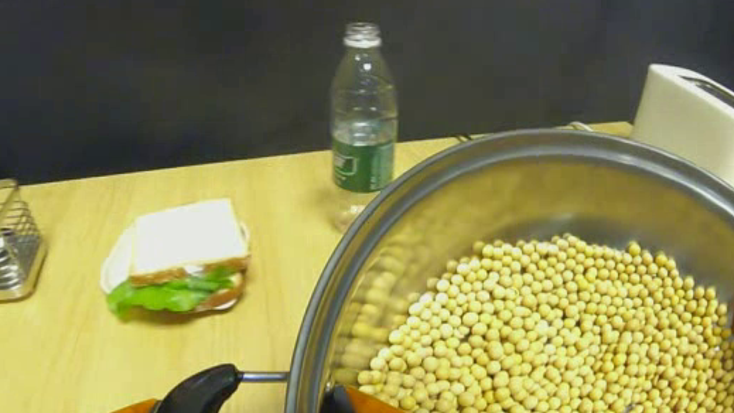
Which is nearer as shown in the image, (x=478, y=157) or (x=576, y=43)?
(x=478, y=157)

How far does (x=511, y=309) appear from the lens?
0.215 m

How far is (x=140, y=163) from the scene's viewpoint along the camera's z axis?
603mm

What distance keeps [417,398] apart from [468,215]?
99mm

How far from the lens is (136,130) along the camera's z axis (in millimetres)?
567

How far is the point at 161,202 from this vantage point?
0.463 metres

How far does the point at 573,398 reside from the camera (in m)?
0.180

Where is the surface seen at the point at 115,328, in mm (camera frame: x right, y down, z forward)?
(-200, 120, 314)

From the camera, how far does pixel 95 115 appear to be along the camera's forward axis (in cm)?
53.3

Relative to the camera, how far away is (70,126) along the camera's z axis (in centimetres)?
53.4

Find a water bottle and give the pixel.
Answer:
(362, 120)

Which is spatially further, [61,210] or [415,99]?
[415,99]

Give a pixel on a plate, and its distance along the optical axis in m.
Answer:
(118, 262), 0.354 m

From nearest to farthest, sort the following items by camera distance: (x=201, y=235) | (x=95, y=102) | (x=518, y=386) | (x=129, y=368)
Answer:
1. (x=518, y=386)
2. (x=129, y=368)
3. (x=201, y=235)
4. (x=95, y=102)

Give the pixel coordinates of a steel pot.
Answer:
(556,185)

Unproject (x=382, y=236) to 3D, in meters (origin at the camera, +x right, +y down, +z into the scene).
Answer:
(0.006, 0.013, 0.172)

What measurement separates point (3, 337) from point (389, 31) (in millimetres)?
581

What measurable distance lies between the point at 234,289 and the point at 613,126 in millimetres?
705

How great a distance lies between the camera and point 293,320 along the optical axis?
1.140 feet

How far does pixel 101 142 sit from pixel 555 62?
710 mm
